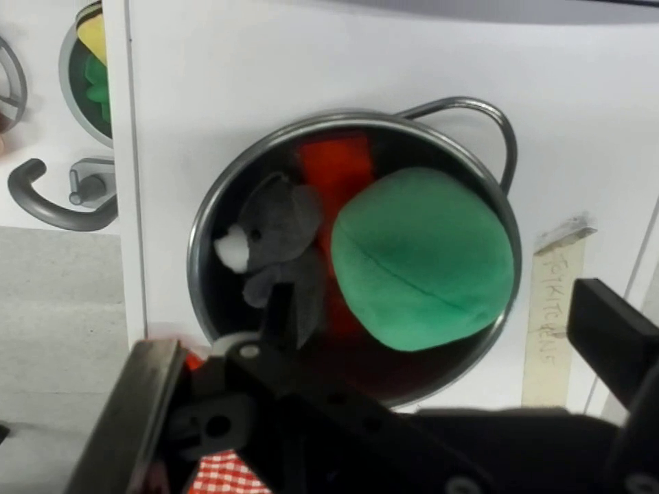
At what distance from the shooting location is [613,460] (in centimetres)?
7.3

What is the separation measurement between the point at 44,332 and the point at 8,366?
0.152 metres

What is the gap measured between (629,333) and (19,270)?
1340 mm

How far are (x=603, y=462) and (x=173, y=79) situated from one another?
201mm

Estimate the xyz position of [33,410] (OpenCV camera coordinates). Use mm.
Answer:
(-784, 434, 1360)

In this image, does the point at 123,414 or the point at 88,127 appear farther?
the point at 88,127

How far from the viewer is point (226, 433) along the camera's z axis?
116mm

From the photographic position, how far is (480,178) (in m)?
0.170

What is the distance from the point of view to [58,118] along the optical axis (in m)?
0.597

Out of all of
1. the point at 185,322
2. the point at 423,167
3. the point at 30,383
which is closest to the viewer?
the point at 423,167

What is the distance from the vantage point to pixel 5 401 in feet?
4.431

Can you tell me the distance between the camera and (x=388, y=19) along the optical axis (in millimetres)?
201

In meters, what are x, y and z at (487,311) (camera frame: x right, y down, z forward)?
(0.051, 0.021, 0.160)

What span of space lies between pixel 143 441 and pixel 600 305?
12.2 centimetres

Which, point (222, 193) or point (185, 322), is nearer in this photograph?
point (222, 193)

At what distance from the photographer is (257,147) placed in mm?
173

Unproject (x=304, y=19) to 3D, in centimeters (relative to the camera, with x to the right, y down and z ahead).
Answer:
(-1.0, -9.1, 20.2)

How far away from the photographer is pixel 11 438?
1397 mm

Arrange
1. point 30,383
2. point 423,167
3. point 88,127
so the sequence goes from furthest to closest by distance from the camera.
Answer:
point 30,383 → point 88,127 → point 423,167

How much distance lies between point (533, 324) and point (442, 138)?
12.7cm

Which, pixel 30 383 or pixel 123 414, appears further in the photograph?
pixel 30 383

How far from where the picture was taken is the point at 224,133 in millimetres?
219

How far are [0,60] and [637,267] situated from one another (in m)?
0.645
